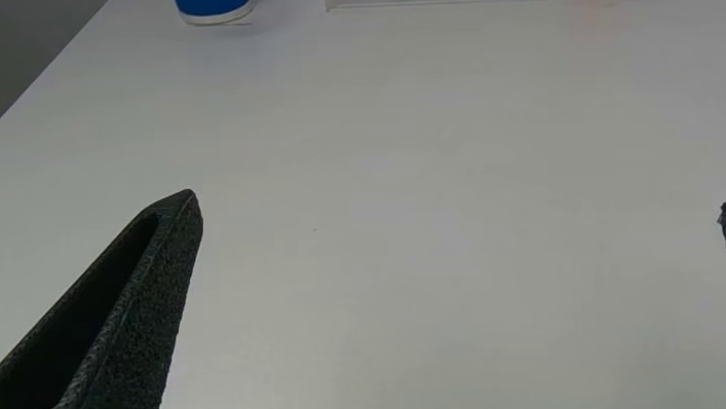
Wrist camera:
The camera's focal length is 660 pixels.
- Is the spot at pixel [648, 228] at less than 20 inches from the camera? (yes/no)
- yes
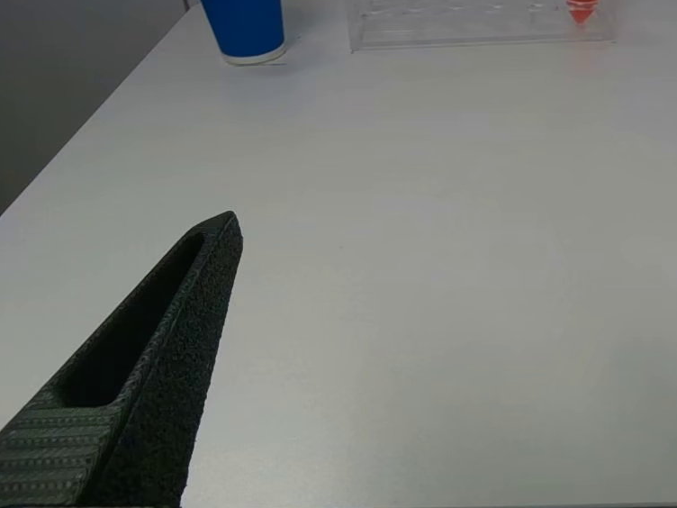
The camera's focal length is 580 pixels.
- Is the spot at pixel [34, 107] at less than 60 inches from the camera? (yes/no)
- yes
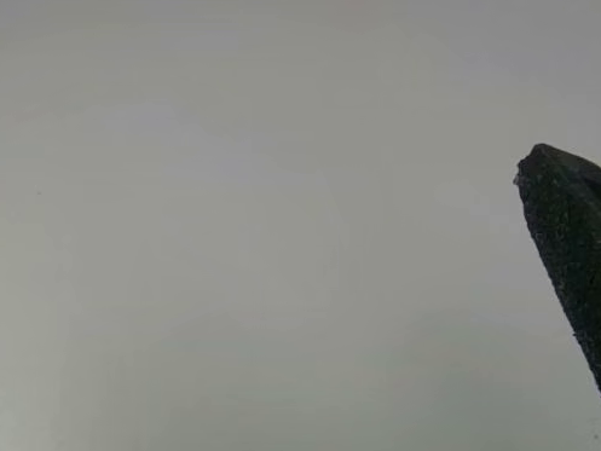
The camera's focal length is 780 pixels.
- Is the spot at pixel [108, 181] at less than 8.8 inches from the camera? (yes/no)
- no
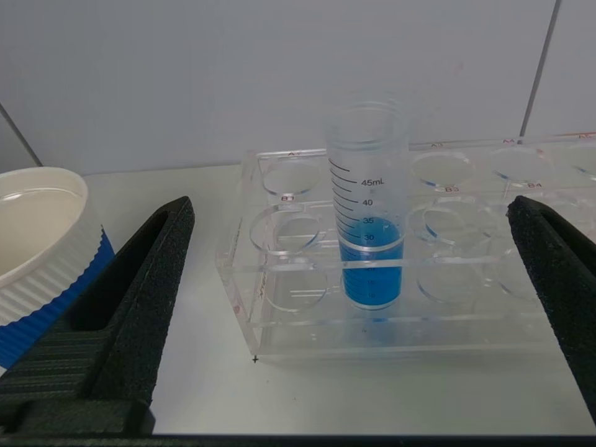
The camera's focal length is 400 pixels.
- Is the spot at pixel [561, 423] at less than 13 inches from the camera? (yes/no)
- yes
